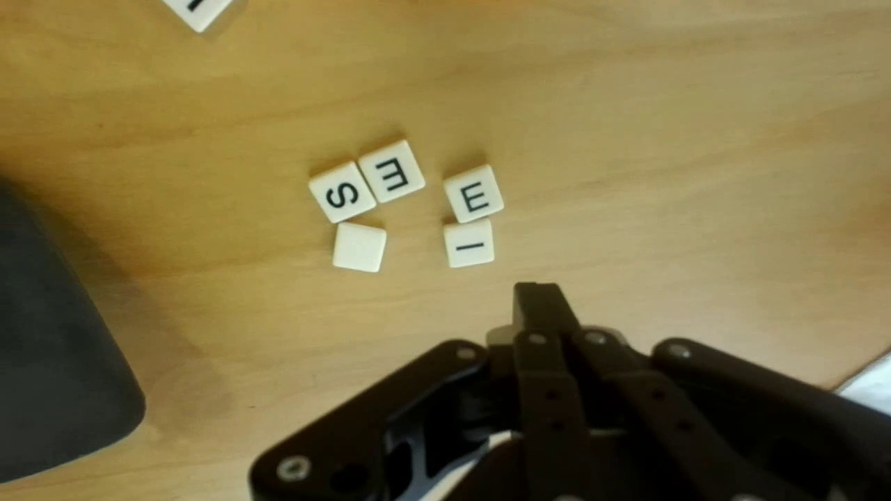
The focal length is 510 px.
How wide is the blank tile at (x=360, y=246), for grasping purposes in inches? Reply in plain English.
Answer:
It measures about 0.8 inches.
